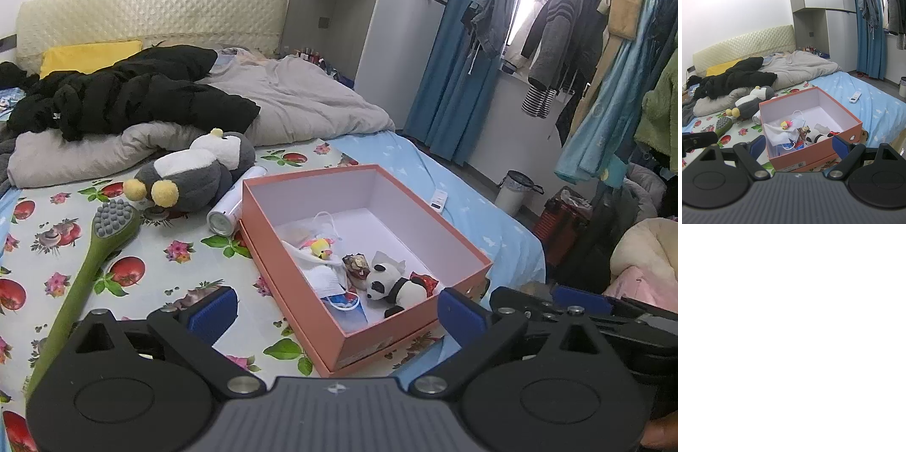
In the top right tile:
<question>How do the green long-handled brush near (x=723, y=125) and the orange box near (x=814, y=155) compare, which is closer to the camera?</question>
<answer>orange box</answer>
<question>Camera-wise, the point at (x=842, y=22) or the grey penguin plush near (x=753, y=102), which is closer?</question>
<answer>grey penguin plush near (x=753, y=102)</answer>
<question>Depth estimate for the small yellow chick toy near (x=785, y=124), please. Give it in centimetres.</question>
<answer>48.9</answer>
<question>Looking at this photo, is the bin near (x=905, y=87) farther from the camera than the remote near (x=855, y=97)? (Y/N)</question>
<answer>Y</answer>
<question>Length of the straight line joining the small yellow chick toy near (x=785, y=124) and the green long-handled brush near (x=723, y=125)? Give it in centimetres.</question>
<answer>38.7</answer>
